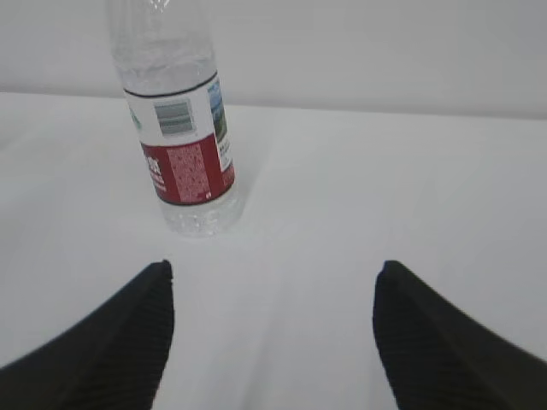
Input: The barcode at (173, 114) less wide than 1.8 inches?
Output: Yes.
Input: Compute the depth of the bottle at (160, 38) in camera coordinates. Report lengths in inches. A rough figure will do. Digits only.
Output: 10
